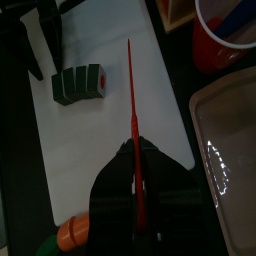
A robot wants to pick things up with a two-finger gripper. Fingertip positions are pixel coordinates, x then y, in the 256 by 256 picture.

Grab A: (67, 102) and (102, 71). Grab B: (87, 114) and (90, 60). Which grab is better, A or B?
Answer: B

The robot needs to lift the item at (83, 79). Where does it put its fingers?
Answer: [[84, 60], [85, 114]]

